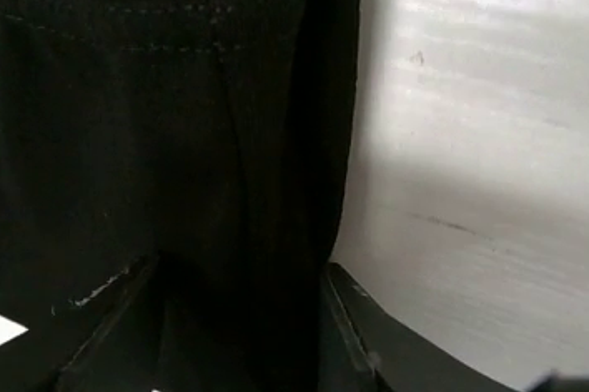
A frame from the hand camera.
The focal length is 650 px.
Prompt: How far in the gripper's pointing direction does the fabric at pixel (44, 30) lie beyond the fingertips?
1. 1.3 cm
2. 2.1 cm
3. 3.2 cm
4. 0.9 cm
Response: 3.

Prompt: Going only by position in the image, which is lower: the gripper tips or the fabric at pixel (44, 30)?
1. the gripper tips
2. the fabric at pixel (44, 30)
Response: 1.

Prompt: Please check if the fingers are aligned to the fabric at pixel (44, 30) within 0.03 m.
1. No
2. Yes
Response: 1.

